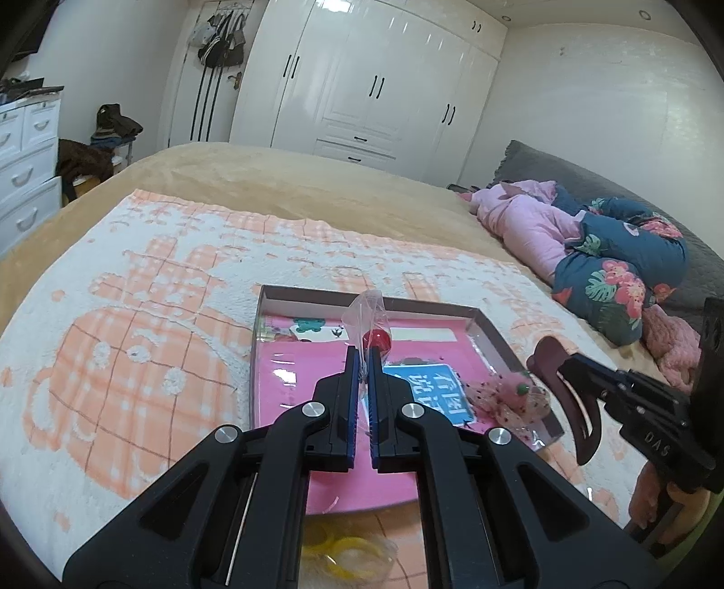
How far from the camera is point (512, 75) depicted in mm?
1902

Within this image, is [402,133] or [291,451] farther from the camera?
[402,133]

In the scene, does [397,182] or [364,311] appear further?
[397,182]

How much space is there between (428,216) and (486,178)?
196.3 cm

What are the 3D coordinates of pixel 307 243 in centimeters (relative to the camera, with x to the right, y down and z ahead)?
(-9.3, -7.7, 47.0)

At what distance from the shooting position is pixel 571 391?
0.472ft

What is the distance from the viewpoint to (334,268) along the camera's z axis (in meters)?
0.430

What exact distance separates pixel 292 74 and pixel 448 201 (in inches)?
70.96

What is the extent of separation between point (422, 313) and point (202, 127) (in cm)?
315.5

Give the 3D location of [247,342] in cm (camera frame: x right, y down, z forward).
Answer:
(-11.5, 5.4, 26.0)

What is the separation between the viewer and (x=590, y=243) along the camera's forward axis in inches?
25.10

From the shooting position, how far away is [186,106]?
81.57 inches

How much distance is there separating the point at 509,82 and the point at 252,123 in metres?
2.553

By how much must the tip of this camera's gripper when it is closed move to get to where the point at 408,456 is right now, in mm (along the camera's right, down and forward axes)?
(13, 11, -65)

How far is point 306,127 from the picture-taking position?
2.176 meters

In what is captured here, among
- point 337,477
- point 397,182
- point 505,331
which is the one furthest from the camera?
point 397,182

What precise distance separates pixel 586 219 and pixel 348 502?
0.957 m

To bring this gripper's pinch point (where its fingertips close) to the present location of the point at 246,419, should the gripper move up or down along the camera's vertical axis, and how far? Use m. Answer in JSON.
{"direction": "down", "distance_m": 0.071}

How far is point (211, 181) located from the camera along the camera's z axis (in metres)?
0.646

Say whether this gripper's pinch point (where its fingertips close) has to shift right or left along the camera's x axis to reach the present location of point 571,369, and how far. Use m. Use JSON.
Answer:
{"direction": "right", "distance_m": 0.145}

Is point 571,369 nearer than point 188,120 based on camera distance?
Yes

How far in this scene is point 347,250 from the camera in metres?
0.486

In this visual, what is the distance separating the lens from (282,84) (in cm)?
188.1

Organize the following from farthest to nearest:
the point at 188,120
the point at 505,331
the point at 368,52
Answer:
the point at 188,120 → the point at 368,52 → the point at 505,331

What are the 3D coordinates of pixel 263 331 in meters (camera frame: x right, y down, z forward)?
(-0.103, 0.045, 0.279)

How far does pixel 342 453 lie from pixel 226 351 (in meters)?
0.216

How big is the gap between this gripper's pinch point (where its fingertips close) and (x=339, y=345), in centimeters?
17.2
